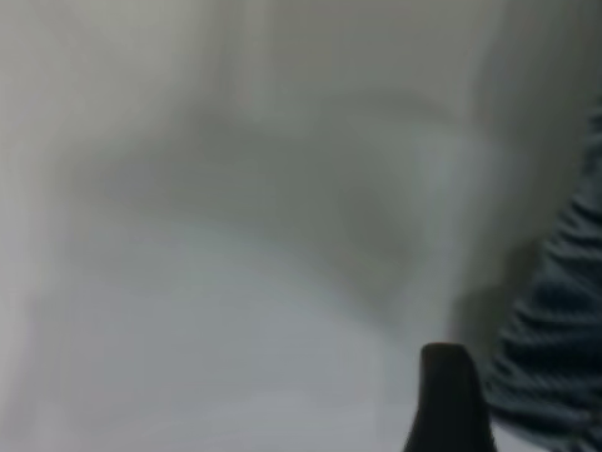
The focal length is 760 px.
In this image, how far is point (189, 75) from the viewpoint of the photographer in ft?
0.41

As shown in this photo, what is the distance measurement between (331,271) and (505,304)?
0.110 feet

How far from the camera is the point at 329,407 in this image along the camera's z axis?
0.15m

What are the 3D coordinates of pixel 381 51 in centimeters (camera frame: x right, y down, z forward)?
(1.3, -2.8, 12.3)

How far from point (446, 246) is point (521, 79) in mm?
31

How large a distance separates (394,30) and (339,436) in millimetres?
78

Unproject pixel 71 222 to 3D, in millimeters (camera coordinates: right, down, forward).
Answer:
(-38, -1, 132)

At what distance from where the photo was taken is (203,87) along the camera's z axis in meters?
0.12

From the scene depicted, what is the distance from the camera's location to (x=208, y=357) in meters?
0.14

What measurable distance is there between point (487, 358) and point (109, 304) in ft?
0.23

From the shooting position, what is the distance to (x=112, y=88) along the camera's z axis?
12.4 centimetres

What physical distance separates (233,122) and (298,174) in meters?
0.01

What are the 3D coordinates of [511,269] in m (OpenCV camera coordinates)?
(0.039, 0.008, 0.139)

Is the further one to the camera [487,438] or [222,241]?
[222,241]

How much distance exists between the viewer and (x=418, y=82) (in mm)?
124

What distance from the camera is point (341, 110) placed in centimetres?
12.6

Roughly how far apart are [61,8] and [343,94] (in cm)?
4.5

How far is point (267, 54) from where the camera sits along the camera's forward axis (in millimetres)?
123

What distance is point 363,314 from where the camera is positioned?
0.460ft

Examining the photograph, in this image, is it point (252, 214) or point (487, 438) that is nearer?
point (487, 438)
